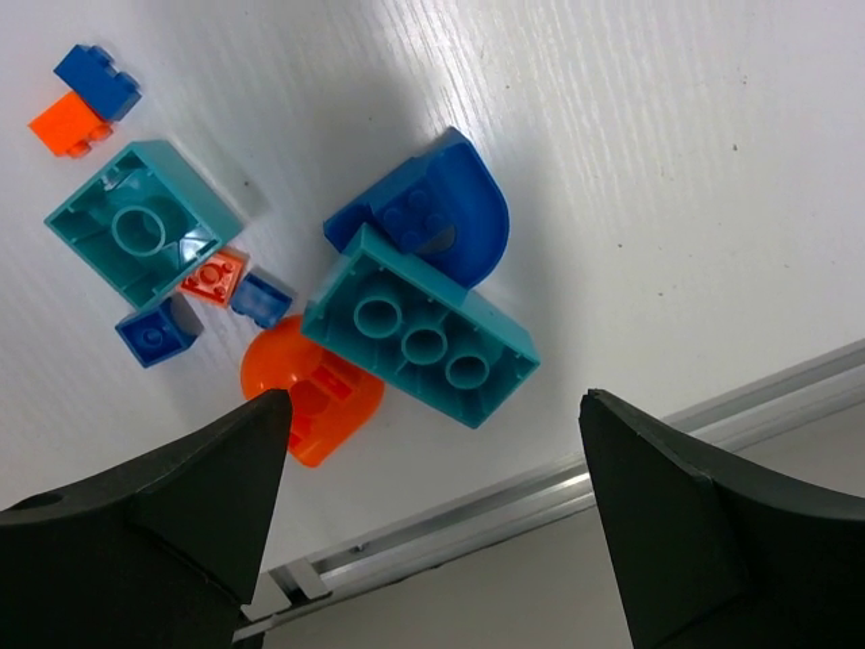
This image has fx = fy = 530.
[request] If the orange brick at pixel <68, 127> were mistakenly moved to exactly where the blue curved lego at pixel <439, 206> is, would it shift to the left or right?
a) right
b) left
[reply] a
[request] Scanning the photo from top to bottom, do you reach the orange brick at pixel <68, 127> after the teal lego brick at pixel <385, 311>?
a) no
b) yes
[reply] a
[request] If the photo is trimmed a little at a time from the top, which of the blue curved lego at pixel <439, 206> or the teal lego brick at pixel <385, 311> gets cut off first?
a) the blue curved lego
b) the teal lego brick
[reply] a
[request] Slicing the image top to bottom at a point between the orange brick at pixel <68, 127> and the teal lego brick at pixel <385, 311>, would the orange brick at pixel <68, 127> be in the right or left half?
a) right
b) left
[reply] b
